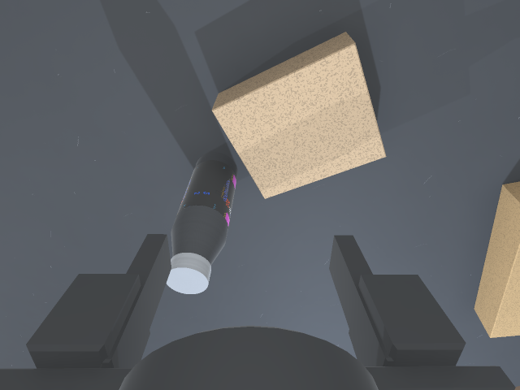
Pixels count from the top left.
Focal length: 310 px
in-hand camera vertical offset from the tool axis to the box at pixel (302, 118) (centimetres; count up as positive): +2.1
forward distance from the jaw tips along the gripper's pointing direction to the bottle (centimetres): 9.8
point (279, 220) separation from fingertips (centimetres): 24.0
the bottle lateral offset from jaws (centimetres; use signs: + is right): -3.7
